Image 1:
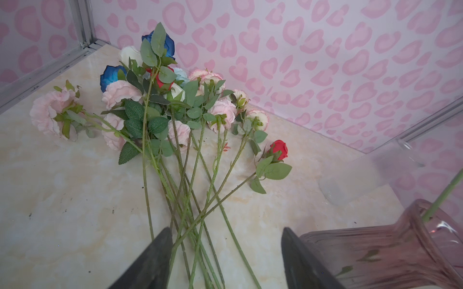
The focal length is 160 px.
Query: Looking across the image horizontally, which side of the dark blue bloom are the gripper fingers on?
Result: right
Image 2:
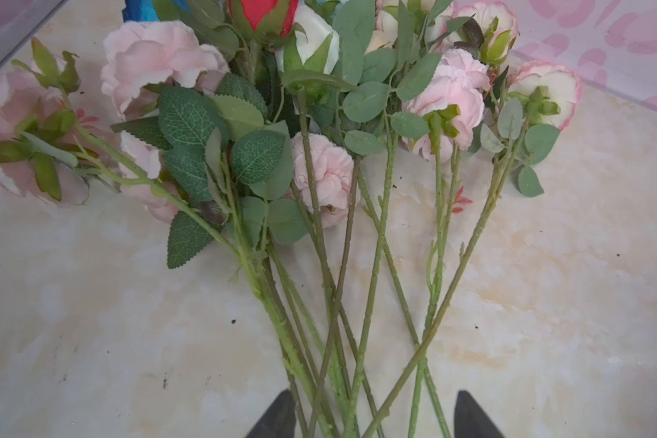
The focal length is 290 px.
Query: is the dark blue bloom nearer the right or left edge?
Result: left
